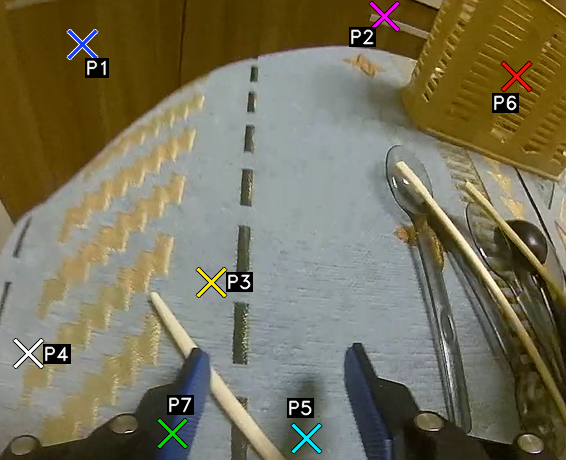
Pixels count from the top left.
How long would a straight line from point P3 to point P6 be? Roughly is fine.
0.25 metres
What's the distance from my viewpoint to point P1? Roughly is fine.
0.37 metres
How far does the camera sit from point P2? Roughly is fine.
0.39 metres
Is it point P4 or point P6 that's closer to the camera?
point P4
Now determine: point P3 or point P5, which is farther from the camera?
point P3
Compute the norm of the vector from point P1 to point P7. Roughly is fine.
0.48 metres
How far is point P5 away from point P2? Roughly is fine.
0.46 metres
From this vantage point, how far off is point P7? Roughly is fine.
0.07 metres
